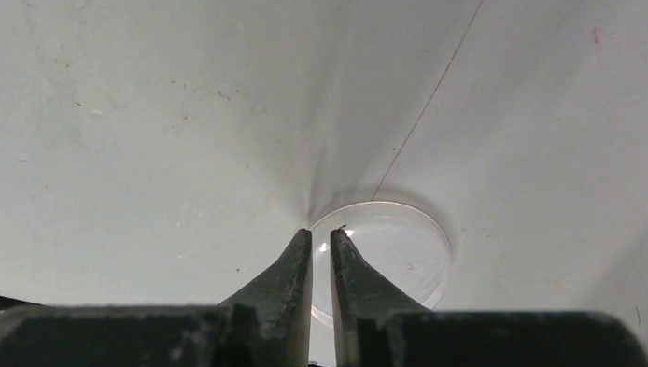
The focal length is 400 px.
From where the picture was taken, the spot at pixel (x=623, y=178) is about 15.3cm away.
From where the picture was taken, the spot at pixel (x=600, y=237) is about 16.6cm away.
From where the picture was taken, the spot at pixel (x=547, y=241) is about 16.6cm away.
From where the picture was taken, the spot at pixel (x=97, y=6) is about 11.7cm away.
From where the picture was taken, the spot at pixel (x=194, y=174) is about 14.3cm away.
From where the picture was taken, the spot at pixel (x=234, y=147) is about 13.9cm away.
